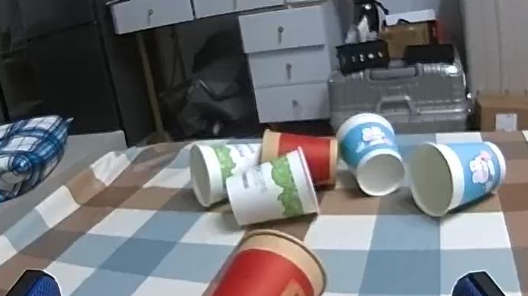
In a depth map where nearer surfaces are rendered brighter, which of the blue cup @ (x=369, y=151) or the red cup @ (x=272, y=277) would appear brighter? the red cup
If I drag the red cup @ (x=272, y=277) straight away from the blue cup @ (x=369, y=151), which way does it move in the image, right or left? left
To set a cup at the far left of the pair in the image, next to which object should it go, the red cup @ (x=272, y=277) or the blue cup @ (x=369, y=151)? the red cup
